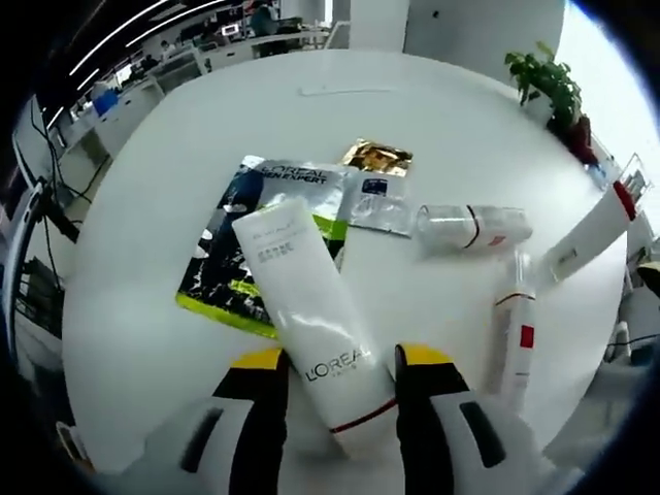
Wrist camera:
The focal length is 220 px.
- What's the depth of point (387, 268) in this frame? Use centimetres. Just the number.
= 15.1
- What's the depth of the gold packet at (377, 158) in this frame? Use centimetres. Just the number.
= 20.8
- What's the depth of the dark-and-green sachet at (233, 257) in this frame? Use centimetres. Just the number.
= 15.2
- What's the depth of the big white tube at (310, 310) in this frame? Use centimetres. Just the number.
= 12.7
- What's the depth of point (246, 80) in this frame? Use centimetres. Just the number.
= 39.9
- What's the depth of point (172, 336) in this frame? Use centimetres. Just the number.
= 12.1
